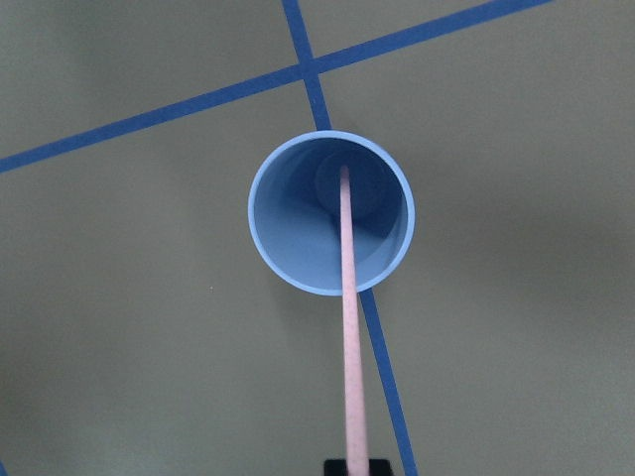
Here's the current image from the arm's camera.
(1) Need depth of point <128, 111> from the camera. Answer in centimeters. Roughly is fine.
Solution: approximately 33 cm
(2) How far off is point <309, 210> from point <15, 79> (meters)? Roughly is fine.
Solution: approximately 0.25 m
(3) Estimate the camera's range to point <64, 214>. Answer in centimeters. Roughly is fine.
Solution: approximately 36 cm
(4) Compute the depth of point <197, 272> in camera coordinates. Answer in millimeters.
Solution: approximately 355 mm
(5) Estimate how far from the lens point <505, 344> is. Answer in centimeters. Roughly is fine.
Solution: approximately 33 cm
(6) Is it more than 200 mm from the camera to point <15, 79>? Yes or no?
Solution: yes
